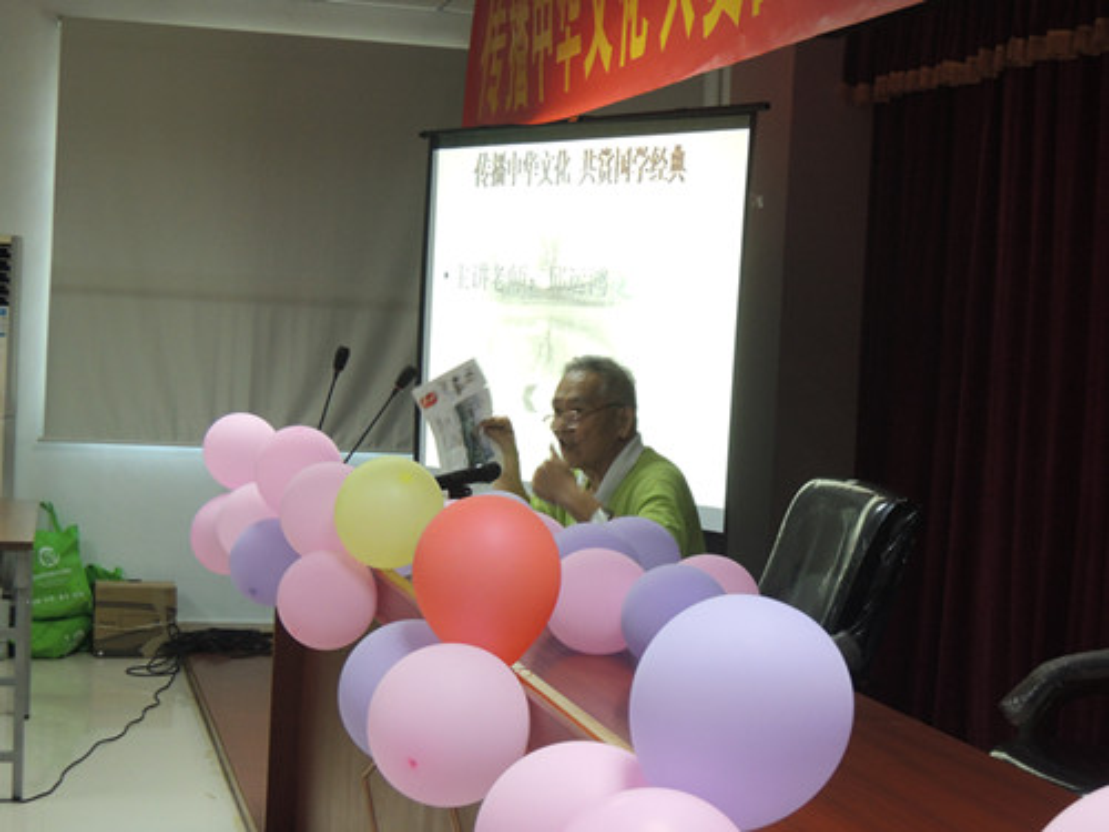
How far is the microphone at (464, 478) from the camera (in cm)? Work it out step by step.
Edge pixels: (439, 487), (501, 473)
Real size across the line of sight ~ 14.9 cm
Size in pixels = sqrt((501 - 439)**2 + (487 - 473)**2) = 64 px
Focal length ~ 1980 px
Depth = focal length * real size / size in pixels = 1980 * 14.9 / 64 = 461.0 cm
